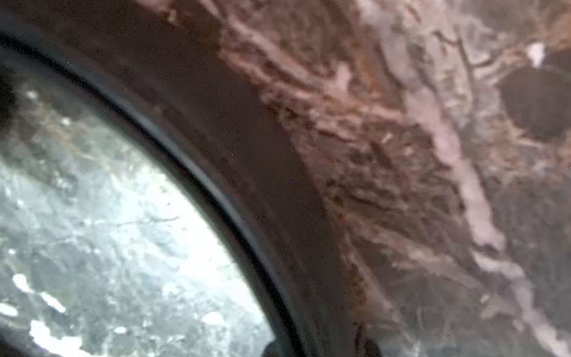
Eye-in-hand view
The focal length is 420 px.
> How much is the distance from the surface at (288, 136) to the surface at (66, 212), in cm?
The distance is about 5.8 centimetres.
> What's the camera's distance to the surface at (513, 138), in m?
0.084 metres from the camera.
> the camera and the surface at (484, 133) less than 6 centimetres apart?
no
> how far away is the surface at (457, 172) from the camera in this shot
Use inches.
Approximately 3.5 inches.
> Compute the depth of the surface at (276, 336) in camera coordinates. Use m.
That's 0.074 metres.
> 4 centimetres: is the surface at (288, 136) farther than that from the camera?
yes
